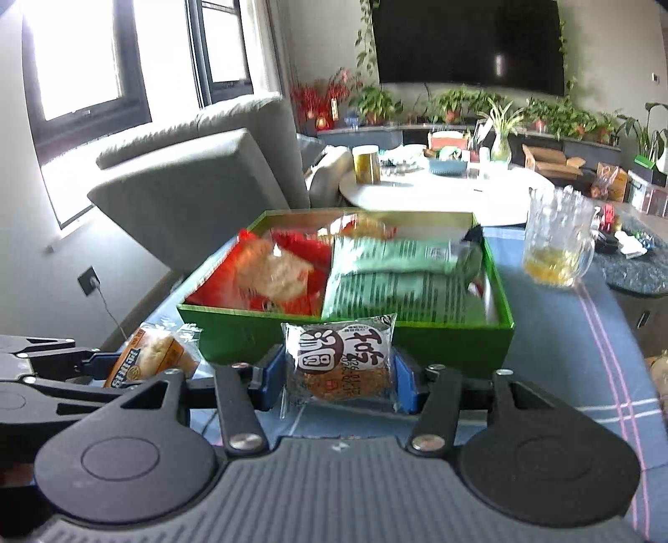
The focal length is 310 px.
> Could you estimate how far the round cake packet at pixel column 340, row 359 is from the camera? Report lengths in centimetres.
11.9 cm
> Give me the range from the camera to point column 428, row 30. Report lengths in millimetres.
1726 mm
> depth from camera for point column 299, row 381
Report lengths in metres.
0.118 m
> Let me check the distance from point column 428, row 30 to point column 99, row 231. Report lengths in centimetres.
247.3 cm
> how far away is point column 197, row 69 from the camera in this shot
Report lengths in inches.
57.6 in
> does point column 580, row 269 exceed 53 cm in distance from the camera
No
